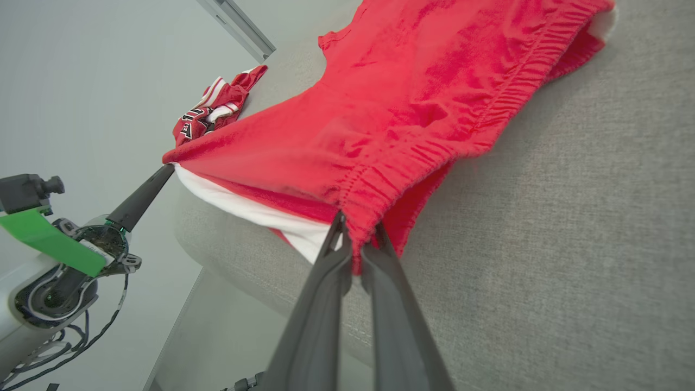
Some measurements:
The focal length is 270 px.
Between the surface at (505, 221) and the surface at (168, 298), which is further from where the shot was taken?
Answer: the surface at (168, 298)
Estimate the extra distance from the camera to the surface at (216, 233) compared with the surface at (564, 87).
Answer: 8.1 inches
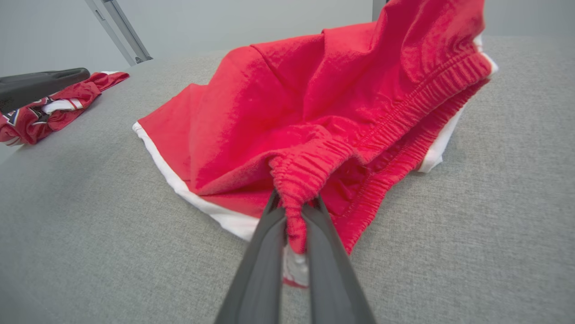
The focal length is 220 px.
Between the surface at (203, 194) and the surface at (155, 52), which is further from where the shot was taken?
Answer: the surface at (155, 52)
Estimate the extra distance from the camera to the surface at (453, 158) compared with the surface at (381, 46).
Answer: 1.1 inches
